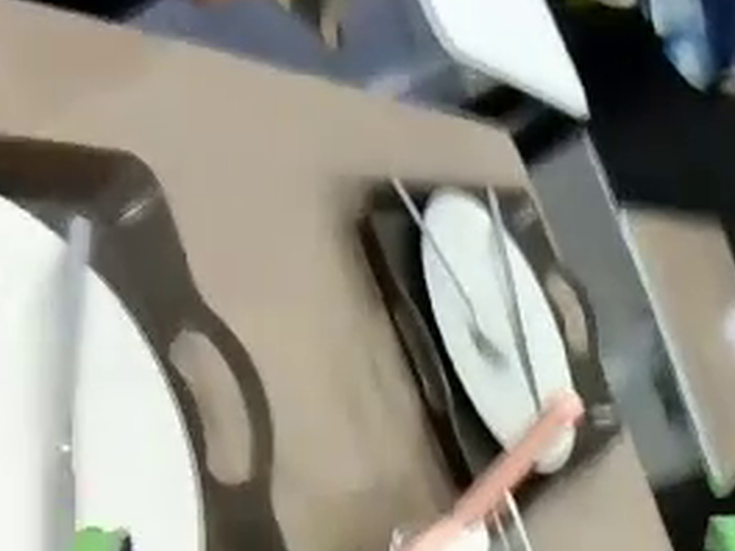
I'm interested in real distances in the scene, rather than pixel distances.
Going straight from the spot at pixel <171, 343> to the spot at pixel <705, 73> covers 2831 mm.
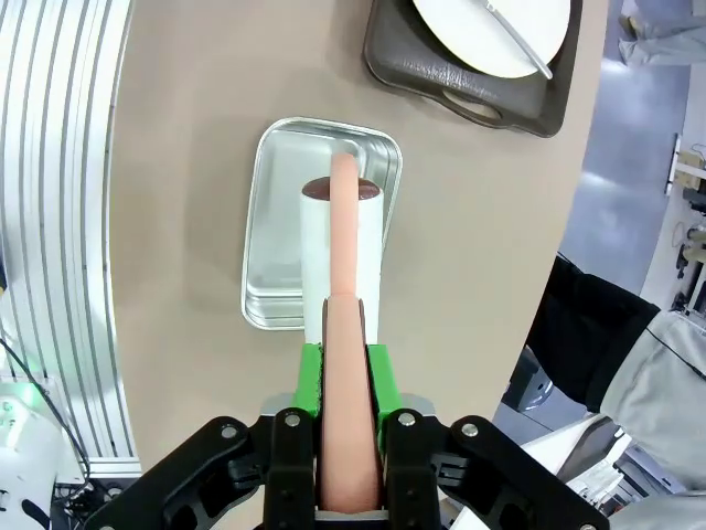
Going straight from the spot at pixel <287, 135> to the spot at pixel <642, 234> covers 2722 mm.
